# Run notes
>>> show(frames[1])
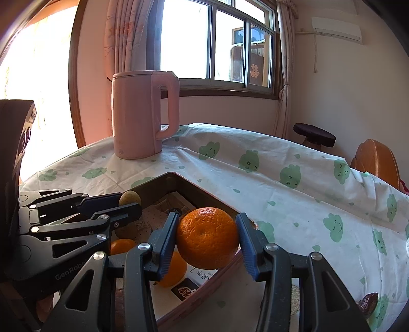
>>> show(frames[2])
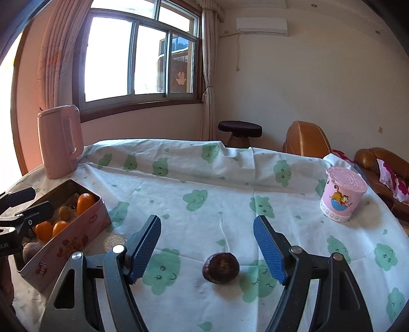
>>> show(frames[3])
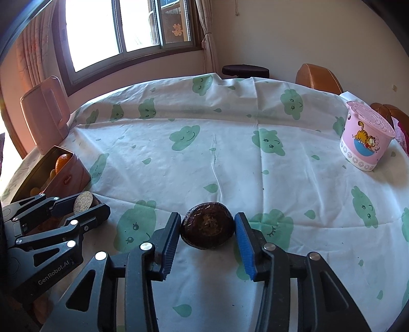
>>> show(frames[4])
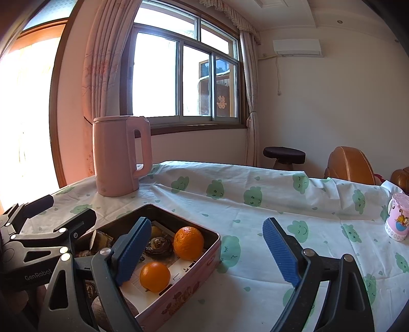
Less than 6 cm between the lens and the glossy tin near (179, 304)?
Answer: no
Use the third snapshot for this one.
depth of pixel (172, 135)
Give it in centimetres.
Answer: approx. 24.1 cm
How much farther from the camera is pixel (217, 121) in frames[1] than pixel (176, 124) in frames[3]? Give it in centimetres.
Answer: 118.7 cm
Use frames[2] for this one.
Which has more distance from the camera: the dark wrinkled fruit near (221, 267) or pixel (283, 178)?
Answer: pixel (283, 178)
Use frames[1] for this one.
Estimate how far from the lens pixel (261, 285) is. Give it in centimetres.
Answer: approx. 12.8 cm
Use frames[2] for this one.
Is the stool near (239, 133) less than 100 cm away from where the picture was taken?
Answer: no
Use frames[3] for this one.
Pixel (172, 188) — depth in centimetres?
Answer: approx. 16.6 cm
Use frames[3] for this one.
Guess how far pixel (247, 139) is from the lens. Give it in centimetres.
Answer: approx. 21.4 cm
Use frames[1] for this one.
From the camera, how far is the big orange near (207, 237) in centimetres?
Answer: approx. 9.4 cm
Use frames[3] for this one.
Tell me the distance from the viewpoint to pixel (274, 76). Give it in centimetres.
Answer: approx. 176.1 cm
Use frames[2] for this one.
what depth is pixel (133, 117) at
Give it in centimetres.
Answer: approx. 130.8 cm
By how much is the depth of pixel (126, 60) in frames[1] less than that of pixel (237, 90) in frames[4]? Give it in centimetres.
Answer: 140.6 cm
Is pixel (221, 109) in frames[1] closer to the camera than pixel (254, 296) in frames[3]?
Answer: no
